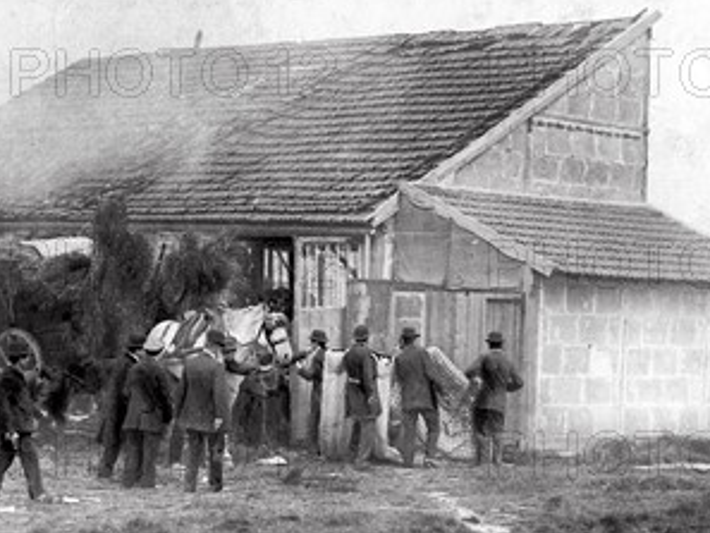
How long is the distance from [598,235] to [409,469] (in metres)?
5.92

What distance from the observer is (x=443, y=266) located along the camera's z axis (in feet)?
71.7

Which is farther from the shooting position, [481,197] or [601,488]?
[481,197]

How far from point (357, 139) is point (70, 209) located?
4.59 meters

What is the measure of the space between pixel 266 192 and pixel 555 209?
4.51 m

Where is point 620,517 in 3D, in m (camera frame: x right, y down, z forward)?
(2.47, 2.34, 14.91)

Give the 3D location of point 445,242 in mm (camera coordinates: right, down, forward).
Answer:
(1239, -327, 21771)

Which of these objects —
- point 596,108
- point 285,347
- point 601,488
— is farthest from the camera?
point 596,108

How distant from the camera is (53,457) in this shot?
1888cm

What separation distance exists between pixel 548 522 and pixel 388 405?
5887mm

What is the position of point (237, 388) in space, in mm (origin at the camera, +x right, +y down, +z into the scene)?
(-1506, 1569, 20256)

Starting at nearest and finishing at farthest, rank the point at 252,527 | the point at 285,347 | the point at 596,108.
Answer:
the point at 252,527 < the point at 285,347 < the point at 596,108

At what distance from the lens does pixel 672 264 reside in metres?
23.6

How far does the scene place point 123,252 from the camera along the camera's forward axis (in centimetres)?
2075

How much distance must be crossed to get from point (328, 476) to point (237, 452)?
2.33 m

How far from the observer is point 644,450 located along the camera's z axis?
2166 centimetres

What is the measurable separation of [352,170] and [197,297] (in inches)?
139

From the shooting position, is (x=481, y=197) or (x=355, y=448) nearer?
(x=355, y=448)

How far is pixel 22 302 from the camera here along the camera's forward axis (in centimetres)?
2131

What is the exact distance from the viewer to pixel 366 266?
2169 cm

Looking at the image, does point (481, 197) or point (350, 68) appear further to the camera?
point (350, 68)

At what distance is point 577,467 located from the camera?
20.1 m

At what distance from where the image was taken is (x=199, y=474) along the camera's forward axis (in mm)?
18019
